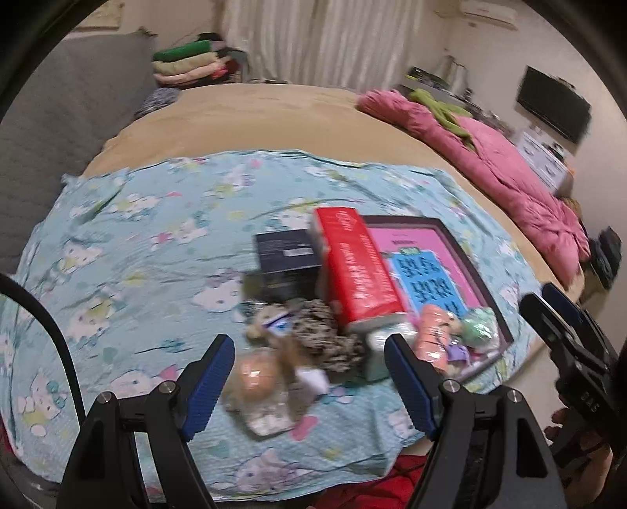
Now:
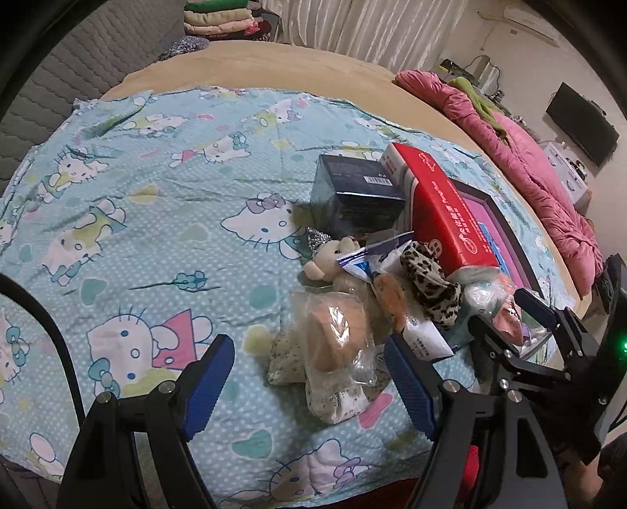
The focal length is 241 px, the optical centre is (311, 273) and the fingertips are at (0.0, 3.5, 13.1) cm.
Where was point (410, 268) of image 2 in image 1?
[295, 334]
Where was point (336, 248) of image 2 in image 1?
[265, 314]
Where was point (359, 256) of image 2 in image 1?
[280, 319]
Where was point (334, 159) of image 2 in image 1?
[265, 237]
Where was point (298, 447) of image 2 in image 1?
[248, 452]
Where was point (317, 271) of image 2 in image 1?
[253, 332]
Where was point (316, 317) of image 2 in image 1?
[237, 370]
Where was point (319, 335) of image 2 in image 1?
[240, 382]
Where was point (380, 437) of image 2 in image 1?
[313, 448]
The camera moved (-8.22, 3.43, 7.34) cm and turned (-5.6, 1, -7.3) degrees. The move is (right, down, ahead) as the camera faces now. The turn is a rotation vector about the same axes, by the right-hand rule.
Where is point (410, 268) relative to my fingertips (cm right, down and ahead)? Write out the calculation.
In image 1: (295, 334)
Lens distortion: small
Without the rotation = (295, 334) rotated by (5.6, -1, 7.3) degrees = (285, 307)
Shift in x = 285 − 410 = -125 px
Pixels from centre = 285 − 311 = -26 px
Depth = (focal length × move right − pixels from centre × move ahead) ÷ shift = (241 × (-8.22) − (-26) × 7.34) ÷ (-125) = (-1981.02 − (-190.84)) ÷ (-125) = -1790.18 ÷ (-125) = 14.3 cm
Right of the camera ≈ 6.3 cm
Down from the camera ≈ -0.4 cm
Offset = (right, down, depth) − fingertips = (6.3, -0.4, 14.3) − (0.0, 3.5, 13.1) = (6.3, -3.9, 1.2) cm
If I closed now, would that point be between the fingertips? no
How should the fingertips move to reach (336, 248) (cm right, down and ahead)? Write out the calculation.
In image 1: (265, 314)
Lens distortion: small
Without the rotation = (265, 314) rotated by (5.6, -1, 7.3) degrees = (258, 284)
Shift in x = 258 − 336 = -78 px
Pixels from centre = 258 − 311 = -53 px
Depth = (focal length × move right − pixels from centre × move ahead) ÷ shift = (241 × (-8.22) − (-53) × 7.34) ÷ (-78) = (-1981.02 − (-389.02)) ÷ (-78) = -1592 ÷ (-78) = 20.4 cm
Right of the camera = (x − centre x) × depth ÷ focal length = (336 − 311) × 20.4 ÷ 241 = 2.1 cm
Down from the camera = (y − centre y) × depth ÷ focal length = (248 − 273) × 20.4 ÷ 241 = -2.1 cm
Offset = (right, down, depth) − fingertips = (2.1, -2.1, 20.4) − (0.0, 3.5, 13.1) = (2.1, -5.6, 7.3) cm
If I closed now, would that point be between the fingertips? no
